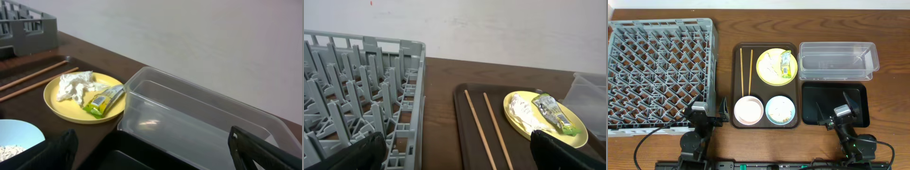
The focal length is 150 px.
Looking at this photo, what's the depth of the pale wall at pixel x=493, y=28 (centimeters)?
56.6
From this vantage point, how far off is the spot at x=316, y=147 (centimeters)?
16.7
Which object, the spot at x=472, y=56 or the spot at x=515, y=156, has more distance to the camera?
spot at x=472, y=56
depth check: the spot at x=578, y=36 beyond the spot at x=394, y=110? Return a boolean.
true
Let me check the distance from the spot at x=316, y=147 to the spot at x=472, y=56. (in centimeters)
53.3
Depth estimate for the spot at x=457, y=69, please. (in centimeters)
54.7
